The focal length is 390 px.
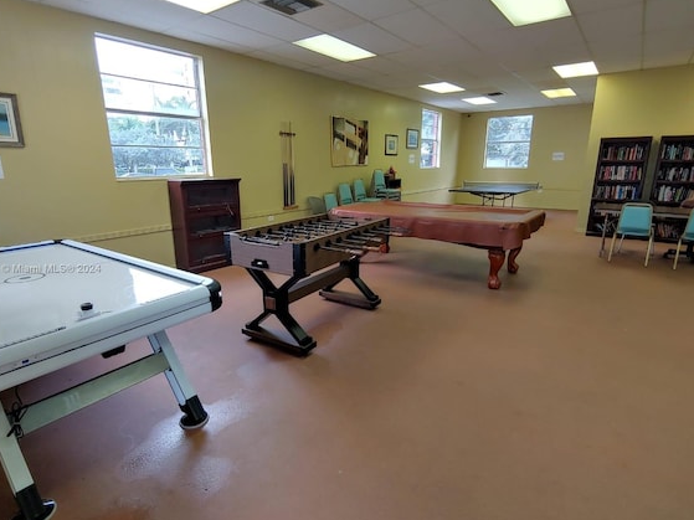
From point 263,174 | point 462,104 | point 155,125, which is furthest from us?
point 462,104

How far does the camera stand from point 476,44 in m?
4.76

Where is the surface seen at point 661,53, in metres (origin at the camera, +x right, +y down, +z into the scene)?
(4.17, -2.74, 5.30)

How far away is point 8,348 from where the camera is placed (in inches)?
47.4

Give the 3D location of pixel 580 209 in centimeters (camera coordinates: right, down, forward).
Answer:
(426, -92, 718)

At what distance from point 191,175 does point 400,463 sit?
434 centimetres

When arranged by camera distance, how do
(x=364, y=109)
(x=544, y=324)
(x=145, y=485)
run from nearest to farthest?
(x=145, y=485)
(x=544, y=324)
(x=364, y=109)

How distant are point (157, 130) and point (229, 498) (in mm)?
4236

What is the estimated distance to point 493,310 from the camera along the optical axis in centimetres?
357

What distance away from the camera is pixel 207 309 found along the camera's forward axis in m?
1.78

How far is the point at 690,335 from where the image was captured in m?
3.06

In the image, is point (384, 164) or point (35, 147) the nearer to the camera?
point (35, 147)

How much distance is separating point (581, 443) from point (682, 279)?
380 centimetres

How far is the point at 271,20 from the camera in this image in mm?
3910

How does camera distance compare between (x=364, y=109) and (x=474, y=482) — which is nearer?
(x=474, y=482)

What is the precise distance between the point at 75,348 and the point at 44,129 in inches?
127

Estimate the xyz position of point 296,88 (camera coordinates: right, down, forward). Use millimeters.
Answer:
(-795, -2653, 6048)

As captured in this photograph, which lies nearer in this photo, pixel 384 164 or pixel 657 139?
pixel 657 139

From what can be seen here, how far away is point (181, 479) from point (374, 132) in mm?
7444

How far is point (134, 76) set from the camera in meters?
4.22

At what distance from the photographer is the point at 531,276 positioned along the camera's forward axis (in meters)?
4.65

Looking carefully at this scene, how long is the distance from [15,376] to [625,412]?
278cm

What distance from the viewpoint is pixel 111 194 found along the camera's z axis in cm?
406
